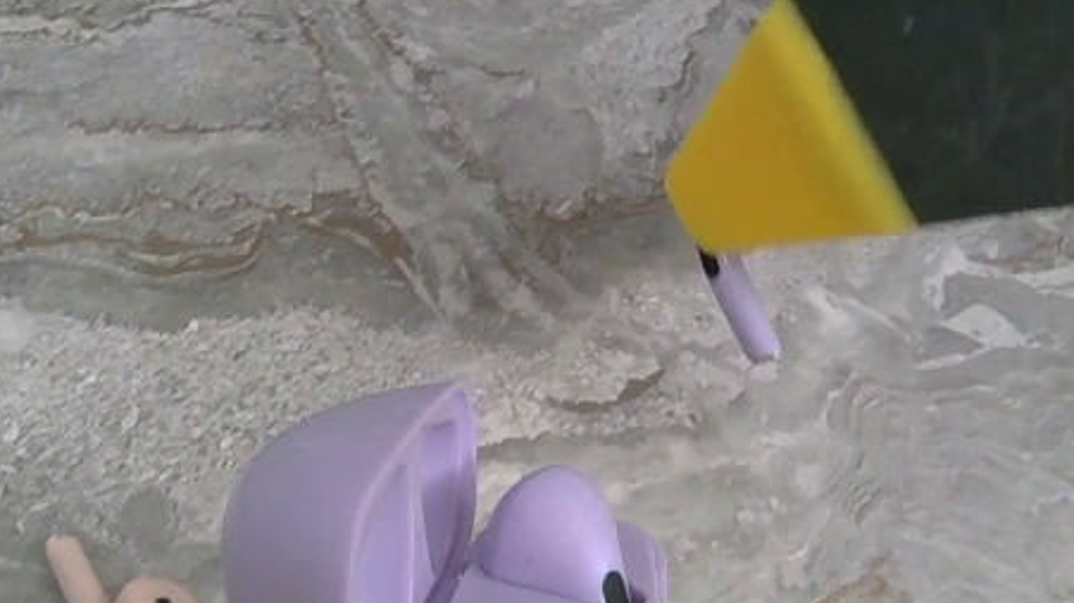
Query: which one's actually smaller, the seated earbud seen at (553,530) or the lid seen at (351,516)?
Result: seated earbud
Query: Answer right or left: where is the seated earbud seen at (553,530) relative to the lid seen at (351,516) in the photo?
Result: right
